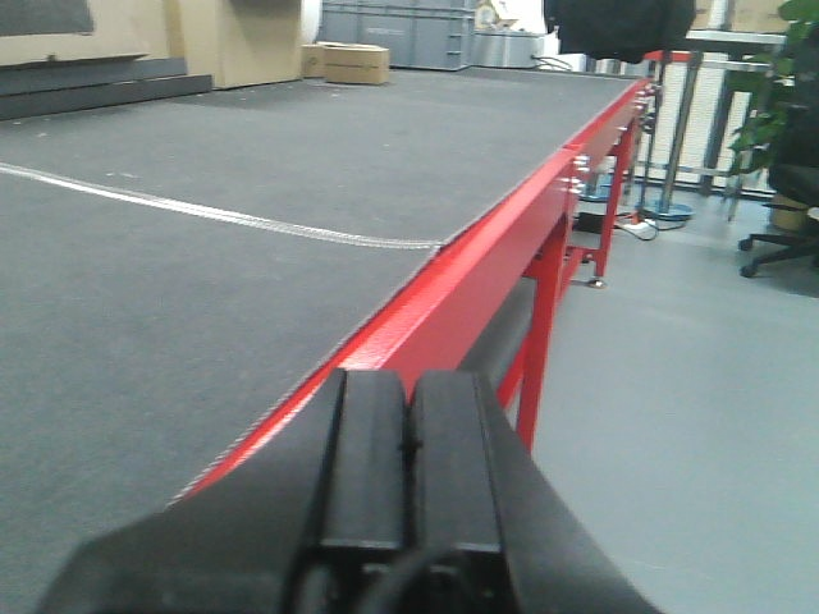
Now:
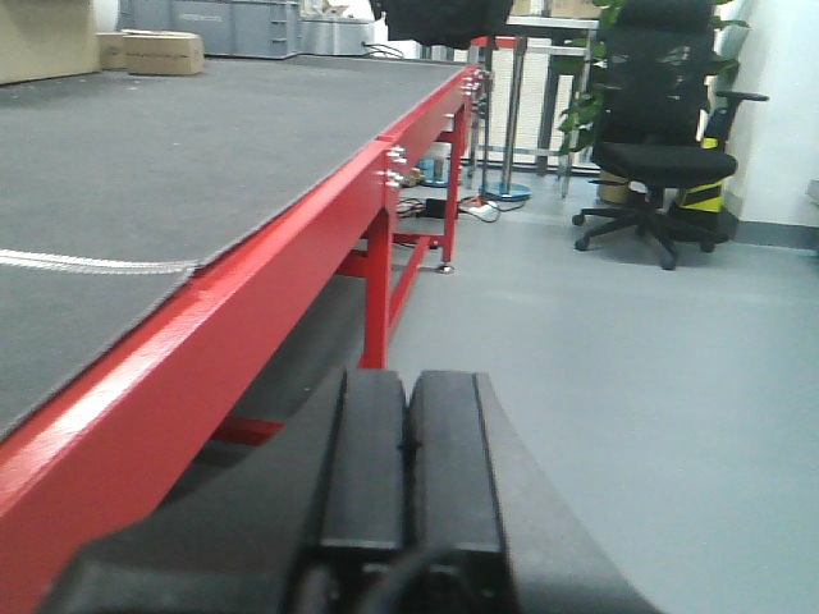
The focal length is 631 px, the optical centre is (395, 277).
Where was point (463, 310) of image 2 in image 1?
[615, 325]
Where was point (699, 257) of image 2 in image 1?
out of view
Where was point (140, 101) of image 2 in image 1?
[343, 107]
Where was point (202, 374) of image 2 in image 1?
[450, 329]
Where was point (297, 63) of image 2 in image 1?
[471, 74]
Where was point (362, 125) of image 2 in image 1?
[547, 136]
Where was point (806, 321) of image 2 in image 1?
out of view
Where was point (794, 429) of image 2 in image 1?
out of view
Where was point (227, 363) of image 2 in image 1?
[462, 325]
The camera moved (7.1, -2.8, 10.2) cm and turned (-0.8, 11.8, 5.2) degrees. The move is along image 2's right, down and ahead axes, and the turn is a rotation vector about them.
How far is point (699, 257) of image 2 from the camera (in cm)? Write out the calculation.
Match in image 1: out of view, so can't triangulate
Depth by eye: about 299.1 cm
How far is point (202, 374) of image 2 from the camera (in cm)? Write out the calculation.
Match in image 1: (450, 329)
Lens distortion: small
Corrected for the turn = (450, 329) rotated by (0.8, -11.8, -5.2) degrees = (324, 321)
Parallax in x = 324 - 202 = 122 px
Pixels from centre = 324 - 395 = -71 px
Depth = (focal length * move right - pixels from centre * move ahead) / parallax = (631 * 7.1 - (-71) * 10.2) / 122 = (4480.1 - (-724.2)) / 122 = 5204.3 / 122 = 42.7 cm
